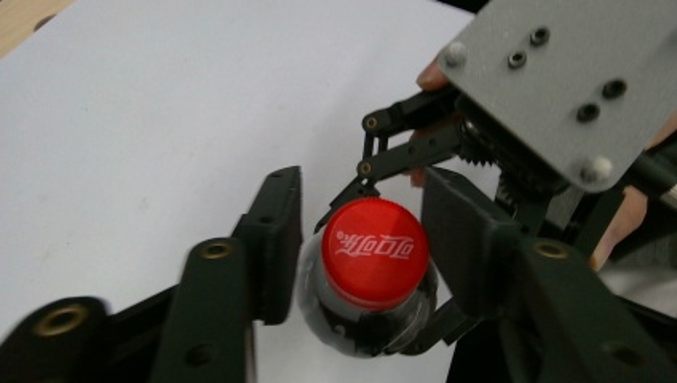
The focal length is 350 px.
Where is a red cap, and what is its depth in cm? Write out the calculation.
Location: (374, 241)
Edge pixels: (344, 297), (403, 208)
Apparent span = sqrt((403 - 344)^2 + (297 - 208)^2) = 107 px
Actual span ≈ 2.9 cm
Depth = focal length * actual span / apparent span = 350 * 2.9 / 107 = 9.5 cm
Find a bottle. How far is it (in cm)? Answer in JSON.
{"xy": [368, 276], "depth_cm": 8.8}
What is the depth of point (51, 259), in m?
0.261
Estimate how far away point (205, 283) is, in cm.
6.5
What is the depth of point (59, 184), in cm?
28.6
